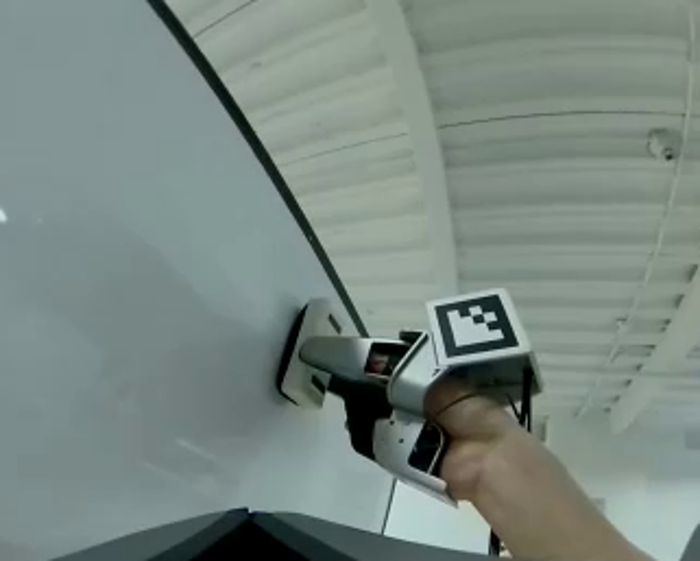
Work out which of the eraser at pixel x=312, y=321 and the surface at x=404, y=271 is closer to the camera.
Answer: The eraser at pixel x=312, y=321
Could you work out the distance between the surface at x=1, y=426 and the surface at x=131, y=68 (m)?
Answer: 0.278 metres
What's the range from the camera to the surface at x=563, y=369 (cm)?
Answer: 252.5 centimetres
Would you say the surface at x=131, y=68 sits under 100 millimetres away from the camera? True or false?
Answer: False
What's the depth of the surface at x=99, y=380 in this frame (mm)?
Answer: 158 millimetres
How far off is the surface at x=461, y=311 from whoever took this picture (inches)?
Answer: 10.8 inches
